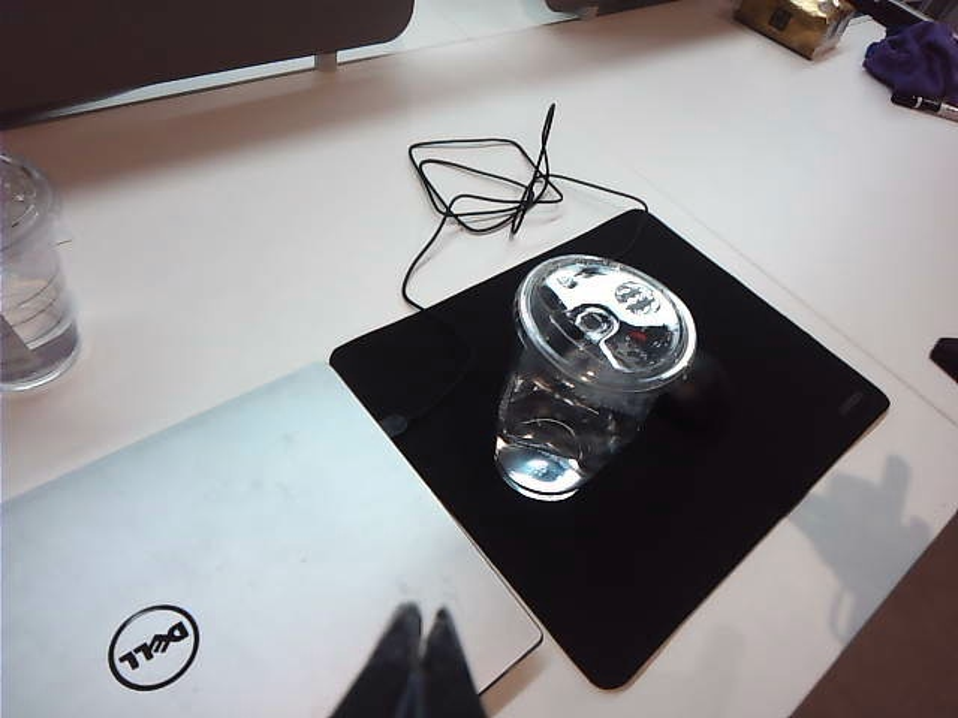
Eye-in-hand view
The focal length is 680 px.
I need to know whether the cup located at <606, 337> is less than 380 millimeters from the hand's fingertips. True or false?
true
How far should I advance the hand so its fingertips are level with the laptop? In millimeters, please. Leave out the unit.
200
Sideways move to line up with the laptop, please. In millimeters, please. Leave out the unit. Positive means right.
-138
